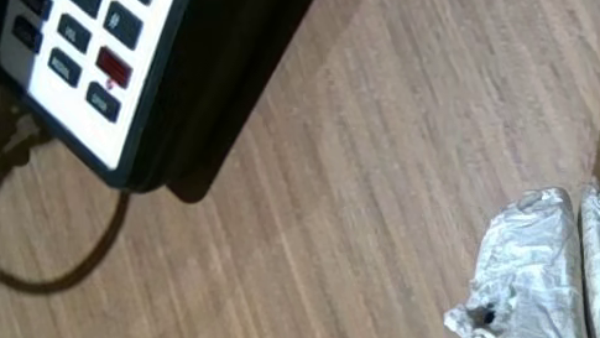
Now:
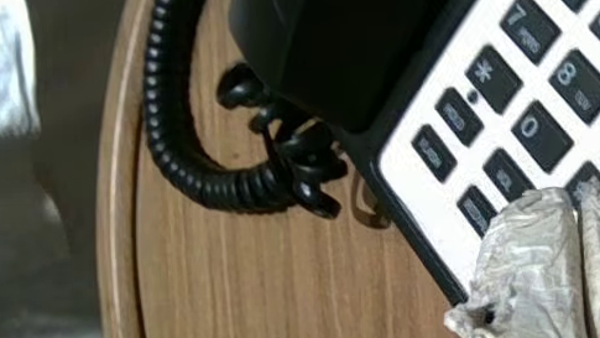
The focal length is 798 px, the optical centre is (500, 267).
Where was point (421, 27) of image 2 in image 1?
out of view
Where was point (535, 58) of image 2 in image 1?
out of view
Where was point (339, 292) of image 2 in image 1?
[25, 208]
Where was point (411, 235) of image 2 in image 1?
[34, 110]
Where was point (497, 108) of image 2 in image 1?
out of view
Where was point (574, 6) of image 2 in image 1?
out of view
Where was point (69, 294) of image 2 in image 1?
out of view
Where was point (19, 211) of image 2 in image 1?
out of view
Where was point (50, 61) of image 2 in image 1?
out of view
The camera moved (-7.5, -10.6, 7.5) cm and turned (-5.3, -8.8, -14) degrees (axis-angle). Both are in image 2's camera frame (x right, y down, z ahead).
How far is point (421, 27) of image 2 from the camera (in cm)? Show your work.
Same point in image 1: out of view, so can't triangulate
Depth ≈ 20.1 cm
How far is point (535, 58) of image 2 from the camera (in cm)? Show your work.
Same point in image 1: out of view, so can't triangulate
Depth ≈ 18.3 cm
